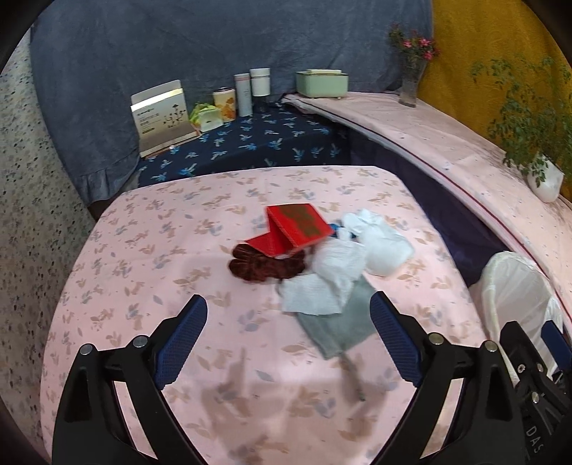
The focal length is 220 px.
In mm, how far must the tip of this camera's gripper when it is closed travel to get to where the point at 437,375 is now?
97

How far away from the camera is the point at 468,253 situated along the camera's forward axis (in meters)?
0.51

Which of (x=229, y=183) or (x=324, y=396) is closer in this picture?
(x=324, y=396)

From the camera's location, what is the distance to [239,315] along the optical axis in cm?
23.2

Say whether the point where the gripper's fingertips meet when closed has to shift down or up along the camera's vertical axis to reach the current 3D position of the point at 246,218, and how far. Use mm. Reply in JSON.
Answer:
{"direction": "up", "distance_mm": 56}

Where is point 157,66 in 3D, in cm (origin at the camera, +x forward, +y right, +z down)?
(53.8, -48.5, -61.8)

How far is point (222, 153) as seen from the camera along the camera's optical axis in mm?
581

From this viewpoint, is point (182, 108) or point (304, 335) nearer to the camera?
point (304, 335)

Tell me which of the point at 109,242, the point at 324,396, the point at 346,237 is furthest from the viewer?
the point at 109,242

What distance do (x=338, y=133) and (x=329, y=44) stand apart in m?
0.50

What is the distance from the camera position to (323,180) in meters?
0.41

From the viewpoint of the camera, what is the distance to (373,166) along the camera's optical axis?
456mm

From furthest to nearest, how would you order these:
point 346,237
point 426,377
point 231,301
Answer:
1. point 346,237
2. point 231,301
3. point 426,377

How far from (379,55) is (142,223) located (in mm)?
1238

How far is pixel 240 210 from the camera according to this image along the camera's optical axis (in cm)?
35.3

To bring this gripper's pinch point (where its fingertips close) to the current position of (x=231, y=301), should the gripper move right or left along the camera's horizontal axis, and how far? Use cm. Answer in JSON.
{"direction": "left", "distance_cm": 6.5}

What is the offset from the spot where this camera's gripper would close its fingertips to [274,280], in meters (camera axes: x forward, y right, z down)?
(0.132, -0.014, 0.024)

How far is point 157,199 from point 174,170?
0.17m

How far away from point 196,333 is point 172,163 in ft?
2.00

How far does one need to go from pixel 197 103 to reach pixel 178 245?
28.25 inches

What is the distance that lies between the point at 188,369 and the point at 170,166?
0.55m

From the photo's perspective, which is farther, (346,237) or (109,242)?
(109,242)

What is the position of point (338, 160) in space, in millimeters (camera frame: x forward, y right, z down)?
(793, 198, -274)

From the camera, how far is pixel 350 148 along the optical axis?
78.2 cm

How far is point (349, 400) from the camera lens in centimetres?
16.0

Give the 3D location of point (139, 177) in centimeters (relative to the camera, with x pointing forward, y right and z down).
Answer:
(52.8, -43.1, -16.0)

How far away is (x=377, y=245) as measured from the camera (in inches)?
10.28
